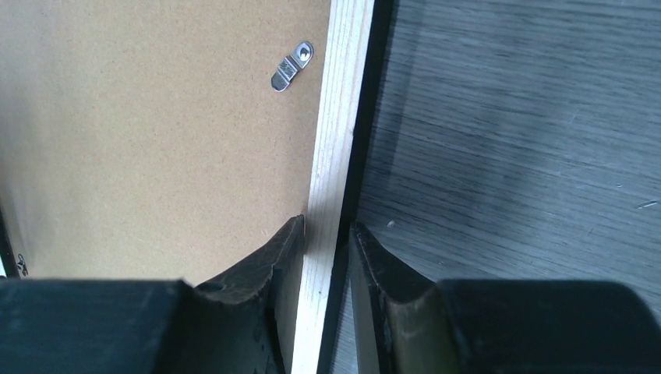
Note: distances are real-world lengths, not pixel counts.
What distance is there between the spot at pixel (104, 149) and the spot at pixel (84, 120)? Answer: ~0.9 inches
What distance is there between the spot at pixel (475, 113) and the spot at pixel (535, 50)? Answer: ~1.0 inches
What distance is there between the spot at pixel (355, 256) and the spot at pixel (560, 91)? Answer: ~3.4 inches
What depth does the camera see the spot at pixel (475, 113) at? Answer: ~4.8 inches
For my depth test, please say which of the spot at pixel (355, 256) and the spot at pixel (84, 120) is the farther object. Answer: the spot at pixel (84, 120)
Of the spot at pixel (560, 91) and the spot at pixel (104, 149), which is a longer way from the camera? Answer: the spot at pixel (104, 149)
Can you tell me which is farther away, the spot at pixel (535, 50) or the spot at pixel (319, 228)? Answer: the spot at pixel (319, 228)
